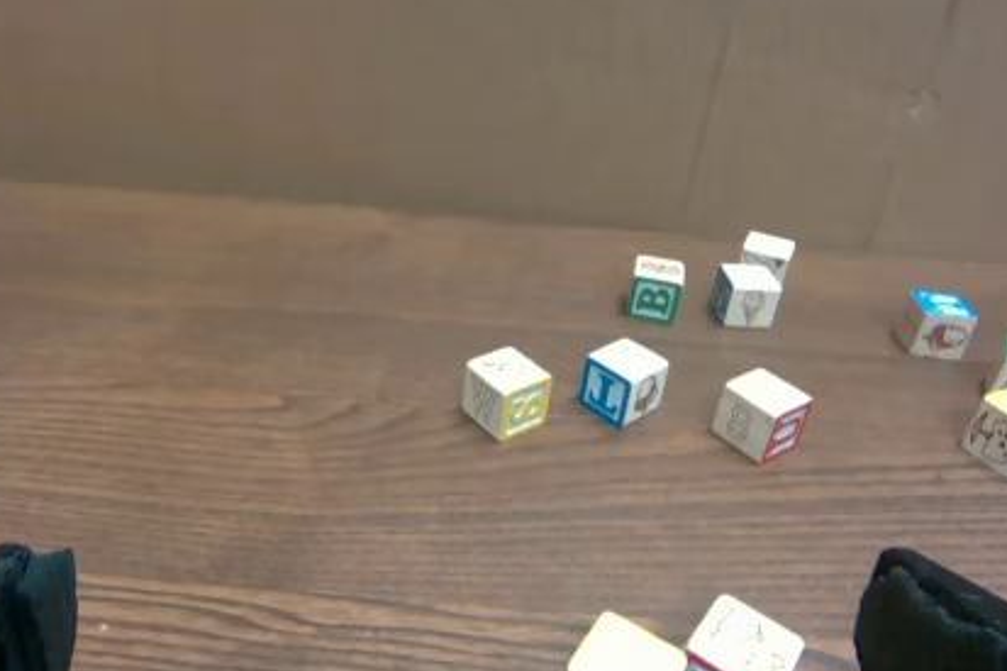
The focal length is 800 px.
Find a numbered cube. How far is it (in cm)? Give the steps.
Position in the image: (508, 394)
Endpoints: (468, 363), (543, 422)
Span in pixels = √((543 - 468)² + (422 - 363)²) = 95 px
Physical span ≈ 4.8 cm
Distance = focal length · physical span / span in pixels = 800 · 4.8 / 95 = 40.4 cm
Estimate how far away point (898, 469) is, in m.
0.383
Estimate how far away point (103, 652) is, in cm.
27.1
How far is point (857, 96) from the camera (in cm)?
55.8
